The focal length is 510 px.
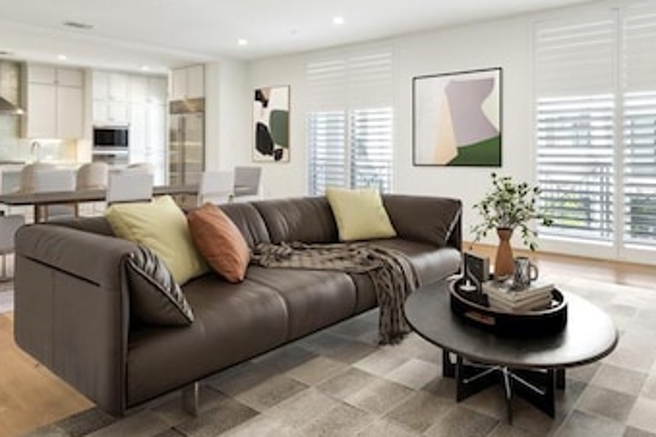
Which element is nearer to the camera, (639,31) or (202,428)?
(202,428)

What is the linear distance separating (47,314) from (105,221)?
1.78ft

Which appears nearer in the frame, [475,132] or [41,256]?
[41,256]

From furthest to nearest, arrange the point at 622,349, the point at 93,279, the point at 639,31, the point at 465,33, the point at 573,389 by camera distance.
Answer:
the point at 465,33 > the point at 639,31 > the point at 622,349 > the point at 573,389 > the point at 93,279

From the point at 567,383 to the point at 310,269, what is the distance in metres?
1.36

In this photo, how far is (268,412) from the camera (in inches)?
88.7

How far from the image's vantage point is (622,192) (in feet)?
16.4

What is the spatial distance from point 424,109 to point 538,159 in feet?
4.98

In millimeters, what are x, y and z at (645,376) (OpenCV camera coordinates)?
(1535, 743, 2642)

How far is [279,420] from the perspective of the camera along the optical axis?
2196mm

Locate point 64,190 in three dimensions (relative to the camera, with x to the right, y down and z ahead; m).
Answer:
(-2.51, -0.29, 4.79)

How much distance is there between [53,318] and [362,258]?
5.50 feet

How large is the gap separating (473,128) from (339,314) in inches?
151

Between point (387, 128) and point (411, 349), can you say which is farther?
point (387, 128)

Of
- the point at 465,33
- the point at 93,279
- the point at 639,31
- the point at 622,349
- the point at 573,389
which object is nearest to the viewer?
the point at 93,279

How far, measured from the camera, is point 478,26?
575cm

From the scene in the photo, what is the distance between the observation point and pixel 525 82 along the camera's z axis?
5465 mm

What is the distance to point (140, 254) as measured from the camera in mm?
1950

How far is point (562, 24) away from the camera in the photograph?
516cm

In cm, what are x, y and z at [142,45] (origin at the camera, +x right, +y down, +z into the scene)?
(-264, -247, 691)

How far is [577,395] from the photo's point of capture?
2.44 m

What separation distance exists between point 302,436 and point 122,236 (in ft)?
4.01

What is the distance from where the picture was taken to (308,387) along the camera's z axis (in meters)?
2.48
